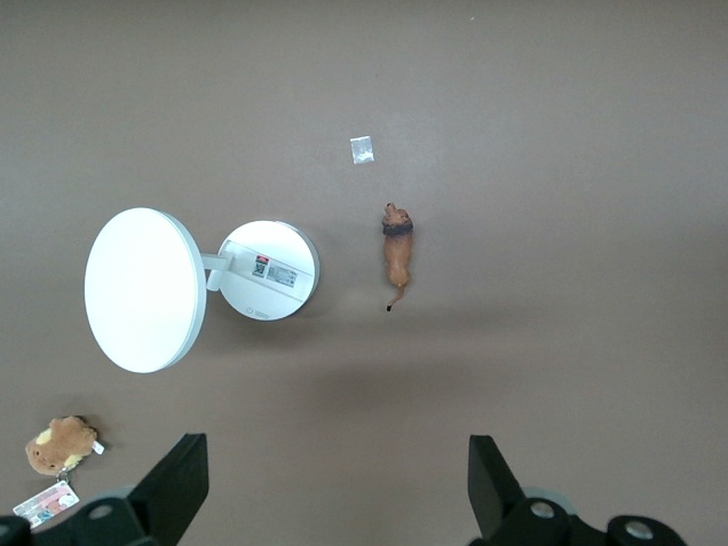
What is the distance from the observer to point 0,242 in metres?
0.566

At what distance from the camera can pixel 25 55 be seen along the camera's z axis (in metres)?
0.538

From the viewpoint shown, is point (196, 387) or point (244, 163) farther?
point (196, 387)

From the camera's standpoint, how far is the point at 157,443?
23.02 inches

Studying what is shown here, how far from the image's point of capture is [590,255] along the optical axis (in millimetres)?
527

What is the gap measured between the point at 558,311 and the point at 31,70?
70.3 centimetres

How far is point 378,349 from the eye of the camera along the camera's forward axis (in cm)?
55.4

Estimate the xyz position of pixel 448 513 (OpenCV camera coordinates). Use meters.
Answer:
(0.110, 0.314, 0.572)

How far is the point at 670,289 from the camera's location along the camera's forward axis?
526 millimetres

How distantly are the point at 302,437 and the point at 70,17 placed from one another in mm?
585

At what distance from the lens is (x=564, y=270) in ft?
1.740

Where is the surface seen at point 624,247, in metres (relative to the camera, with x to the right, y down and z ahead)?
(0.311, -0.030, 0.523)

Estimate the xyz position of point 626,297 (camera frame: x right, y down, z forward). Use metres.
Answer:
(0.317, 0.029, 0.529)

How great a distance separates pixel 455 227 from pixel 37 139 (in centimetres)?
52.6

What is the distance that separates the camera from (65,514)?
606 mm

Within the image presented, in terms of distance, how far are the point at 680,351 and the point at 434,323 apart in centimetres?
30.2

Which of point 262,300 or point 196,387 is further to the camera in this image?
point 196,387

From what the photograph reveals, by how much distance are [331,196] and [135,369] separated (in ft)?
0.988

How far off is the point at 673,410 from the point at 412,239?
0.393m

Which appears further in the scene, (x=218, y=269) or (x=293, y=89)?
(x=293, y=89)

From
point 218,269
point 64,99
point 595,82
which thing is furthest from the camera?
point 64,99

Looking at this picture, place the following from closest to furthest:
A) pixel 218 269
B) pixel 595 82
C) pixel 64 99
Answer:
1. pixel 218 269
2. pixel 595 82
3. pixel 64 99

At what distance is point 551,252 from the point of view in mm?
529
